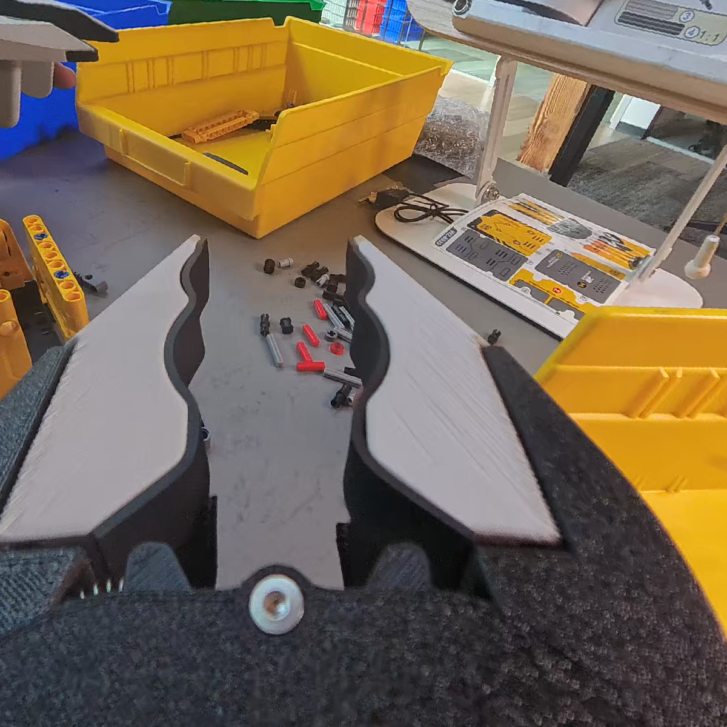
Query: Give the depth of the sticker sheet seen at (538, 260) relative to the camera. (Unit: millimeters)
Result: approx. 394mm
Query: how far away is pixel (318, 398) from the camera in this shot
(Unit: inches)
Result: approx. 10.4in
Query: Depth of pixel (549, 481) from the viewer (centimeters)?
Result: approx. 7.7cm
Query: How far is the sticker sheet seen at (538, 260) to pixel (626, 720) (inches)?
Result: approx. 14.8in
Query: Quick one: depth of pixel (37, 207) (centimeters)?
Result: approx. 31.7cm
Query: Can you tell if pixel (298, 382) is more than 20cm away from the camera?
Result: yes
